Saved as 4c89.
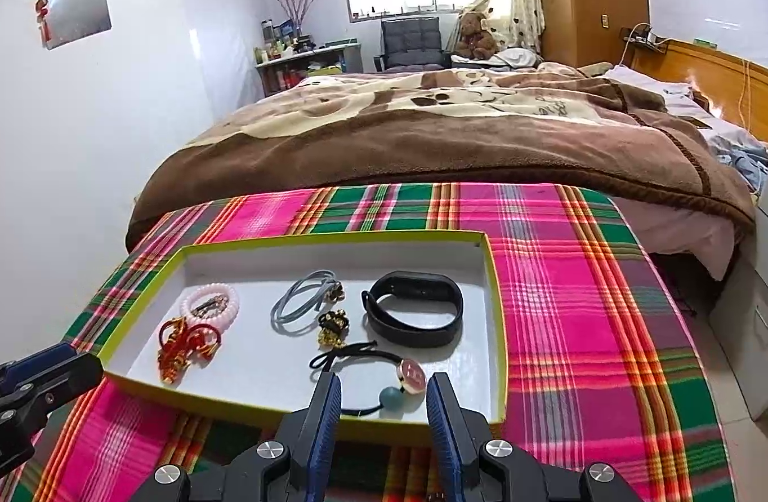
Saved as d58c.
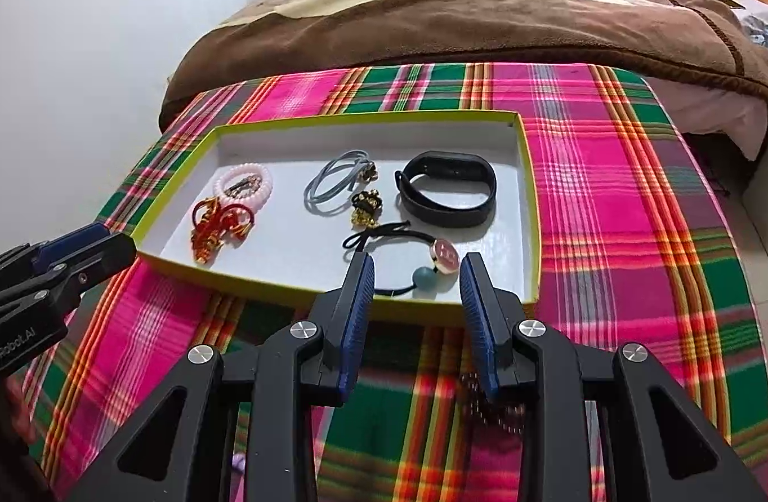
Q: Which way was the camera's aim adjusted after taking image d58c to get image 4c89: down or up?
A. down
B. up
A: B. up
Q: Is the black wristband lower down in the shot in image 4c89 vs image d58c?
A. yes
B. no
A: A. yes
